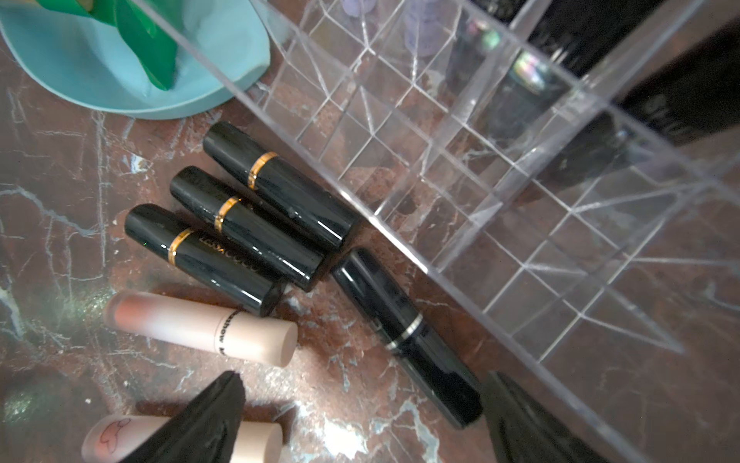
Operator: Does the hand show up to the left of the glossy black lipstick tube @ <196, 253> in the frame?
1) Yes
2) No
Robot: 2
Operator: OK, so which way does the teal dish @ <73, 52> need to be slid to line up with the gripper, left or right in this view?
1) right
2) left
Robot: 1
Operator: With this view, which vertical direction should the gripper go to avoid bumping into the teal dish @ <73, 52>?
1) down
2) up
Robot: 1
Operator: up or down in the image to move the gripper away from the glossy black lipstick tube?
1) up
2) down
Robot: 2
